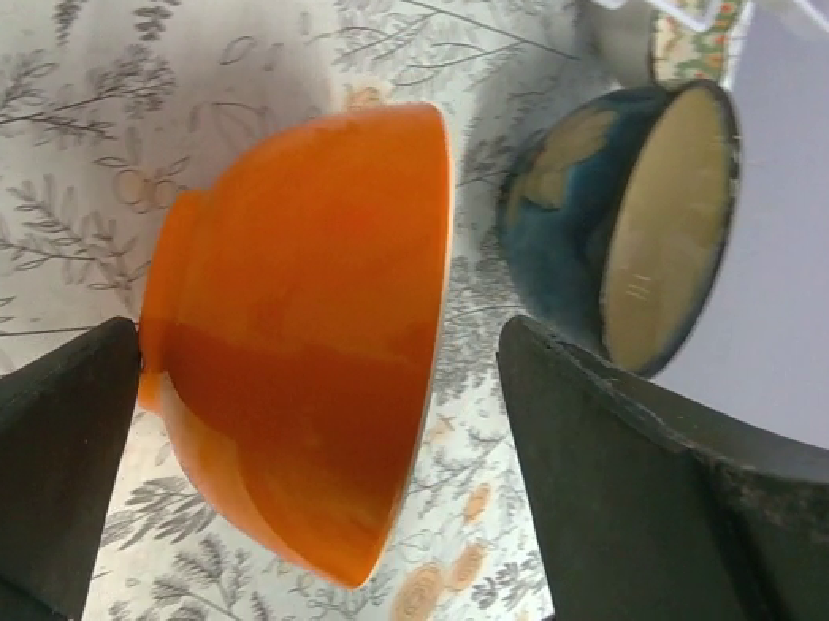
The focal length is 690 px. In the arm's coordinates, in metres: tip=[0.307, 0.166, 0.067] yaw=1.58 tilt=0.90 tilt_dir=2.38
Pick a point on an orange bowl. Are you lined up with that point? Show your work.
Orange bowl: pixel (289, 323)
Where the gripper would land if it went straight down: (169, 266)
Error right in the image ≈ -0.018 m, after correcting for the viewing angle (in raw pixels, the point is right of the landing spot)
Error up in the image ≈ 0.011 m, after correcting for the viewing angle (in raw pixels, the point is below the landing spot)
Image right, in the arm's axes = (cos(yaw), sin(yaw)) = (cos(1.58), sin(1.58)) = (-0.009, 1.000)
Image up, in the arm's axes = (-sin(yaw), cos(yaw)) = (-1.000, -0.009)
Move = error right · image right + error up · image up = -0.018 · (-0.009, 1.000) + 0.011 · (-1.000, -0.009) = (-0.011, -0.018) m
Target = tip + move = (0.307, 0.166) + (-0.011, -0.018) = (0.296, 0.148) m
Length of the move = √((-0.011)² + (-0.018)²) = 0.021 m
Lined up (within 0.02 m)? 0.021 ≥ 0.02, so no
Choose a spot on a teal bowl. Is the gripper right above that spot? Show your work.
Teal bowl: pixel (615, 201)
Where the gripper would land if it went straight down: (169, 266)
Error right in the image ≈ 0.135 m
Error up in the image ≈ 0.010 m
Image right, in the arm's axes = (cos(yaw), sin(yaw)) = (cos(1.58), sin(1.58)) = (-0.009, 1.000)
Image up, in the arm's axes = (-sin(yaw), cos(yaw)) = (-1.000, -0.009)
Move = error right · image right + error up · image up = 0.135 · (-0.009, 1.000) + 0.010 · (-1.000, -0.009) = (-0.011, 0.135) m
Target = tip + move = (0.307, 0.166) + (-0.011, 0.135) = (0.296, 0.301) m
Length of the move = √((-0.011)² + 0.135²) = 0.135 m
Lined up (within 0.02 m)? 0.135 ≥ 0.02, so no
